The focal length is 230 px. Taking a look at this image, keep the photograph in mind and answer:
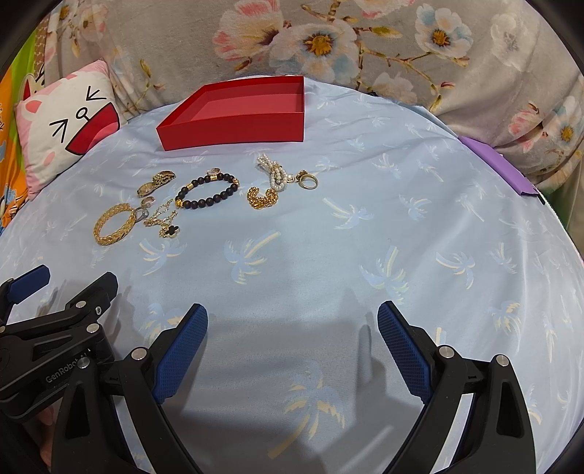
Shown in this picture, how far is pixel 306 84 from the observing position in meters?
0.438

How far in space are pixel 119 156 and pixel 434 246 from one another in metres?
0.530

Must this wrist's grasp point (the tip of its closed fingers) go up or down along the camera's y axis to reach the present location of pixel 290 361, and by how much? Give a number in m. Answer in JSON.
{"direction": "down", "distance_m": 0.029}

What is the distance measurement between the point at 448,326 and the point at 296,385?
0.112m

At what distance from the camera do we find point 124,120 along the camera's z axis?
17.97 inches

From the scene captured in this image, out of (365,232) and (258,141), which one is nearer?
(365,232)

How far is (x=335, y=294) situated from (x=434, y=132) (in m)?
0.500

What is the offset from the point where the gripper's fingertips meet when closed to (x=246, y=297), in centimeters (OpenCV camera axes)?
(-3.2, -0.2, 1.5)

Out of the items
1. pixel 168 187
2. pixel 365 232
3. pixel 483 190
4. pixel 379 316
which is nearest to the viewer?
pixel 379 316

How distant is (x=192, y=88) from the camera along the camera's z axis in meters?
0.473

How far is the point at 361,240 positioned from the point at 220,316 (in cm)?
12.4

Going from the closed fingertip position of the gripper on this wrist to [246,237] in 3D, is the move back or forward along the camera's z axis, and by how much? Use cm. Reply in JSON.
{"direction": "forward", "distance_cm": 5.3}

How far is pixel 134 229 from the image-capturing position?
18.7 cm

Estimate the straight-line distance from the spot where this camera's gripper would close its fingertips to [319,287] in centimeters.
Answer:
2.8

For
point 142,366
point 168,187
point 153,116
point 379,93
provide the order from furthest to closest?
1. point 379,93
2. point 153,116
3. point 168,187
4. point 142,366

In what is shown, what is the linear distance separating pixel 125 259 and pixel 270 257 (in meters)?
0.133

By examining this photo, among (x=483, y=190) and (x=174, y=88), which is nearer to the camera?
(x=483, y=190)

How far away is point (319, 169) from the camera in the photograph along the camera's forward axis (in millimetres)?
263

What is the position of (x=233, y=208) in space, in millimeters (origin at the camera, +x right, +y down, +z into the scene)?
(-57, -35, 208)

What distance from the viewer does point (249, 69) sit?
441mm

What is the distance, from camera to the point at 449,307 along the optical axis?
0.447 ft

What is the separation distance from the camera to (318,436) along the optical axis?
0.281 ft

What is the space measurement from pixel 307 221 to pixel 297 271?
0.054 m

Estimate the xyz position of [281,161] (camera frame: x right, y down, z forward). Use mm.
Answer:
(-16, -107, 275)

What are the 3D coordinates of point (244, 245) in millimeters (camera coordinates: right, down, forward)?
(-39, 0, 176)

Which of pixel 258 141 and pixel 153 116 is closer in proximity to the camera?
pixel 258 141

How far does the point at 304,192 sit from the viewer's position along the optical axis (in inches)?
8.93
